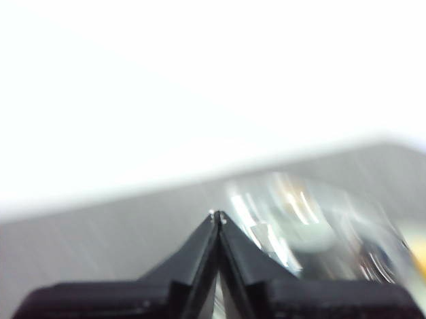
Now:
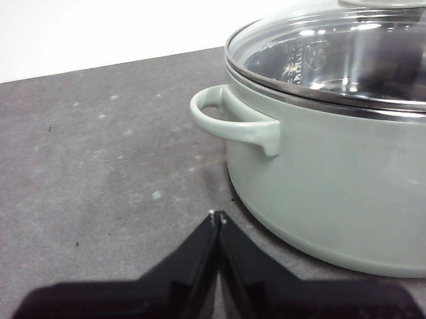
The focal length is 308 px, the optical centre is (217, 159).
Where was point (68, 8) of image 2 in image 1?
[50, 138]
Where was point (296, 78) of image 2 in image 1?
hidden
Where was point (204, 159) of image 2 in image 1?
hidden
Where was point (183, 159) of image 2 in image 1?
hidden
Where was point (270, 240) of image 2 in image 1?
out of view
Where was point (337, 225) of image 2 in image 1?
out of view
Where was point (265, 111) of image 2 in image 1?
hidden
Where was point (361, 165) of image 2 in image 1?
out of view
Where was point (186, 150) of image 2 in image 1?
hidden
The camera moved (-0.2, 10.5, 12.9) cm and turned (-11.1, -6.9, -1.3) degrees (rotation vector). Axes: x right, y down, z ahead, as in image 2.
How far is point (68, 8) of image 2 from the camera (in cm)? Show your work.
In image 1: (50, 138)
Lens distortion: small
Without the rotation = (50, 138) rotated by (11.1, 6.9, 1.3) degrees = (92, 76)
Disparity in y = 76 - 8 = 68 px
Pixels from centre = 76 - 159 = -83 px
Depth = (focal length × move down - pixels from centre × move ahead) / disparity = (308 × 10.5 - (-83) × 12.9) / 68 = (3234 - (-1070.7)) / 68 = 4304.7 / 68 = 63.3 cm
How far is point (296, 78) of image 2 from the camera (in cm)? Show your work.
In image 1: hidden, so can't triangulate
Estimated depth ≈ 32.1 cm
